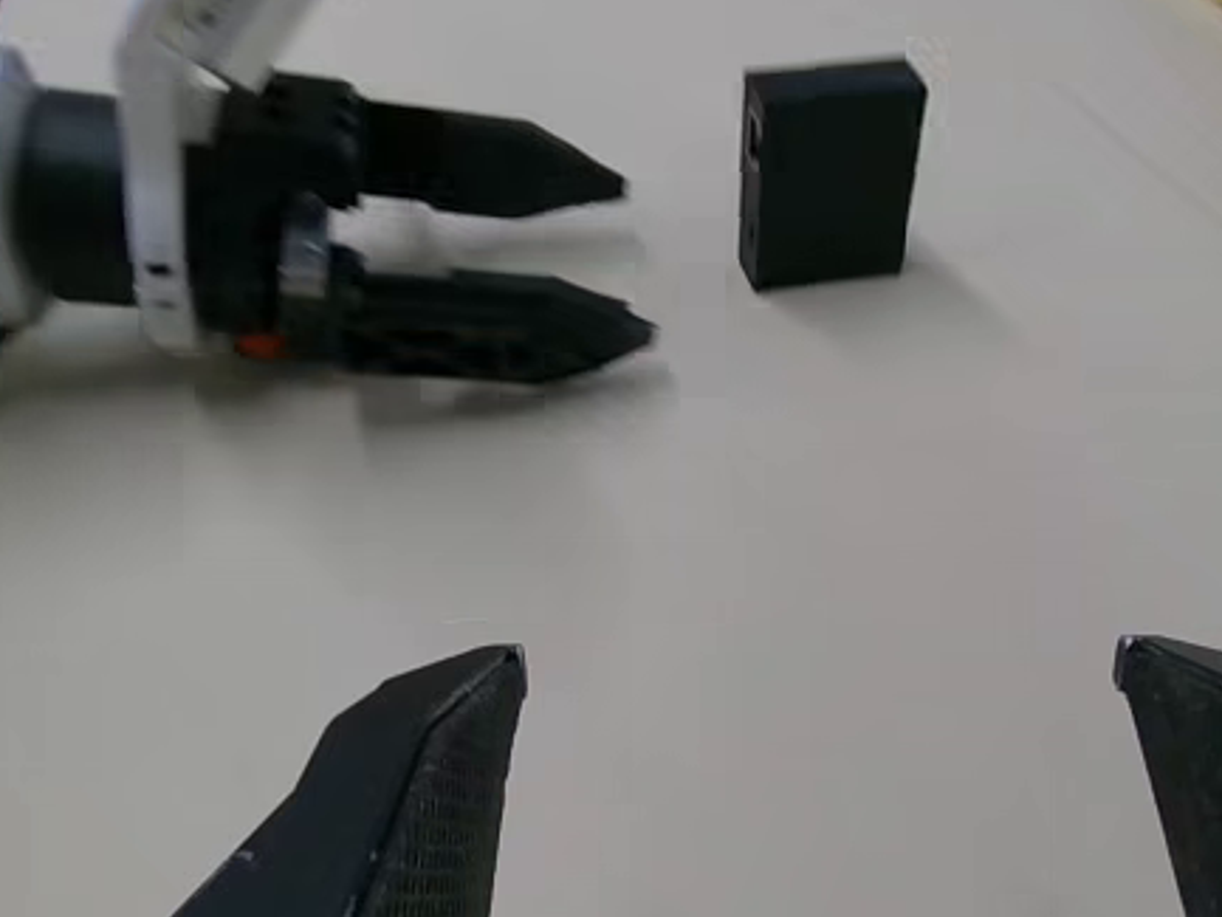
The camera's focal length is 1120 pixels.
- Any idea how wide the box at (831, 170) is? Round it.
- roughly 0.05 m
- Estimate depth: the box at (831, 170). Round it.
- roughly 0.29 m
